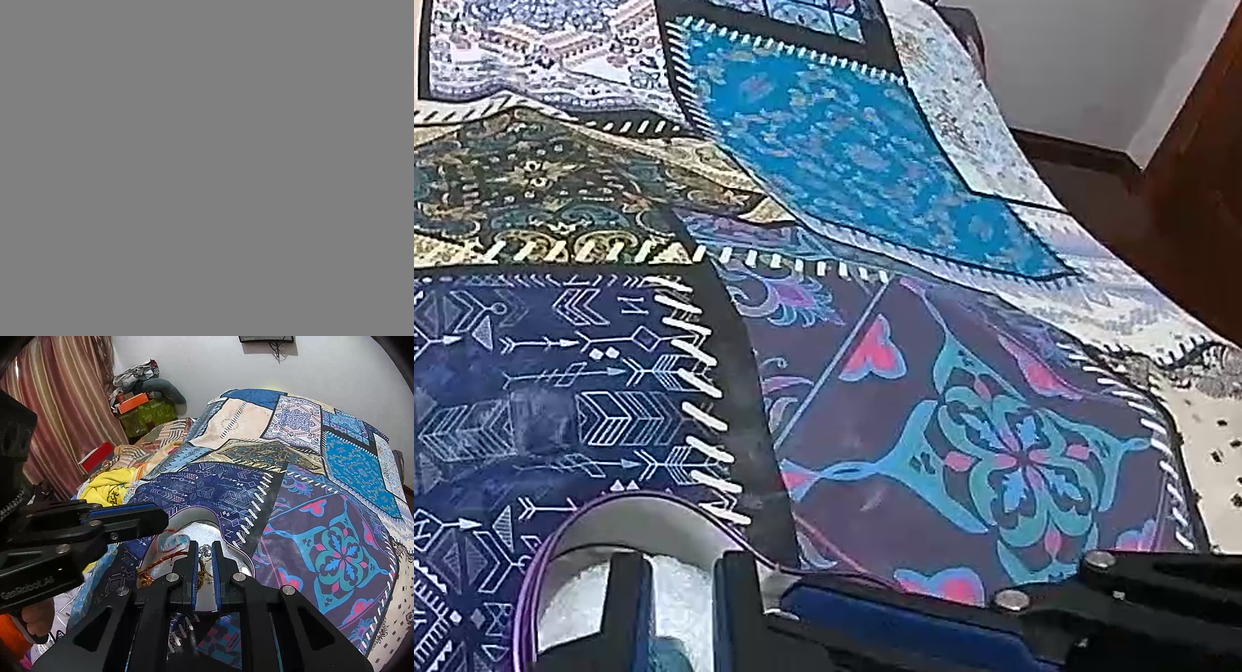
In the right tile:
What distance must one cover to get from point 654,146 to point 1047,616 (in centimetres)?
33.0

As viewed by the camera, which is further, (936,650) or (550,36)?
(550,36)

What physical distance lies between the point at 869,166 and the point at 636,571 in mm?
468

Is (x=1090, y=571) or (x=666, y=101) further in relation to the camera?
(x=666, y=101)

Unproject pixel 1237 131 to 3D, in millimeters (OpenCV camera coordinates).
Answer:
(1130, -555, 1904)

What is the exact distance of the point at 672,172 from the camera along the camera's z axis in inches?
14.00

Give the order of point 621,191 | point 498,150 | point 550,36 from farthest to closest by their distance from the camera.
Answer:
point 550,36
point 498,150
point 621,191

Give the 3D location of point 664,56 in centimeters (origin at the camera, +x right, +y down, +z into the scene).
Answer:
(-11.0, -19.8, 52.4)

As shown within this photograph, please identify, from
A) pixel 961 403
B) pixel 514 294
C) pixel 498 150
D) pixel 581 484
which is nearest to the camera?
pixel 581 484

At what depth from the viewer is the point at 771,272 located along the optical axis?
0.919 ft

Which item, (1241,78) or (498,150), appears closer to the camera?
(498,150)

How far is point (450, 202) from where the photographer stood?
27.4 centimetres

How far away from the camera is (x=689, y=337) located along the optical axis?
0.769 ft

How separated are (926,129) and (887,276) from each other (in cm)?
35.5

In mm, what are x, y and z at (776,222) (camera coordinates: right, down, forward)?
(-21, -49, 339)

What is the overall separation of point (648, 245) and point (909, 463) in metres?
0.114

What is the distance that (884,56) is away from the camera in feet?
2.202

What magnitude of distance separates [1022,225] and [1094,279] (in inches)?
2.88

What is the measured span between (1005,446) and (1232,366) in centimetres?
22.9

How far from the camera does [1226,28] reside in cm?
188.7

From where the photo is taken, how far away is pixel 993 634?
14.2cm

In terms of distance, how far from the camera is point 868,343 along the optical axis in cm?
27.0

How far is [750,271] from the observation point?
27.4 cm
